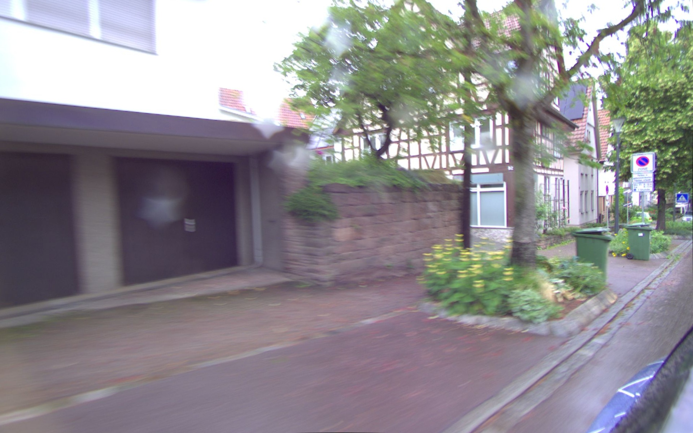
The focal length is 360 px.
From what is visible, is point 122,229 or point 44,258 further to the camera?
point 122,229

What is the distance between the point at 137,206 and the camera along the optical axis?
6.76m

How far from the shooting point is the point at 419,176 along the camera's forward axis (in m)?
8.61

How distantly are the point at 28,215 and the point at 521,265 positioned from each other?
793 centimetres

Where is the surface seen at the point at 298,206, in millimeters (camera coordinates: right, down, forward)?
(-812, -104, 6661)

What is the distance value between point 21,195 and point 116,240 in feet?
4.96

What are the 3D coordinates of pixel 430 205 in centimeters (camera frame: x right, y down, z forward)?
(207, -16, 837)

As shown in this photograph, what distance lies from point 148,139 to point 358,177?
375 cm

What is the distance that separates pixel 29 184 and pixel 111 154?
128 cm

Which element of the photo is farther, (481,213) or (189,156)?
(481,213)

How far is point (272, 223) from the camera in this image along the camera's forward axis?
7769 millimetres

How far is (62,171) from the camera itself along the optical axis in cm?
593

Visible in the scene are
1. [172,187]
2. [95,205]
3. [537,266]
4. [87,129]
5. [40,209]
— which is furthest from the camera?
[172,187]

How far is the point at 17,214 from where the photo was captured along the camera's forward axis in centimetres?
552

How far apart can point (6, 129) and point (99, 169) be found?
1493 millimetres

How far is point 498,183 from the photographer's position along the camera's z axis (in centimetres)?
1759

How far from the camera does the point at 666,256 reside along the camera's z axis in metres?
12.0

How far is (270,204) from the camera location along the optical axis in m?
7.80

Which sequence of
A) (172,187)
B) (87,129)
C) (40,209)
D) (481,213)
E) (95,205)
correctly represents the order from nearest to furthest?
(87,129)
(40,209)
(95,205)
(172,187)
(481,213)

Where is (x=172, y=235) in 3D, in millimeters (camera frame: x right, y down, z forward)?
(-3404, 437, 7193)

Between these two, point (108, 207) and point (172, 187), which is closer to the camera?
point (108, 207)

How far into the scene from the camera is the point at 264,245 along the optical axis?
8.01 meters

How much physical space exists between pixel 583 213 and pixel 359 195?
2322 centimetres
